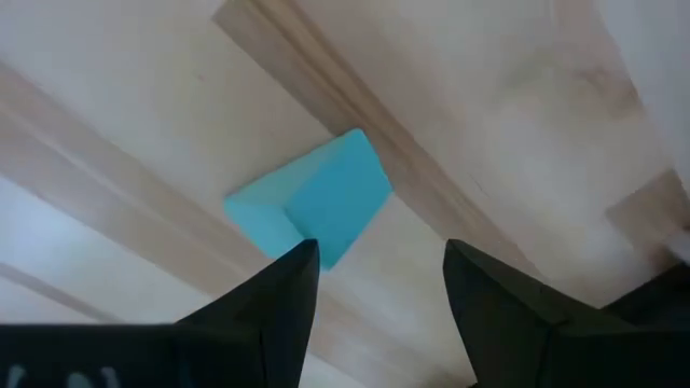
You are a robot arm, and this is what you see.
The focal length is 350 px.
| finger alignment to the light cyan block | Left 22 mm and up 17 mm. |
| sensor-to-light cyan block distance | 106 mm. |
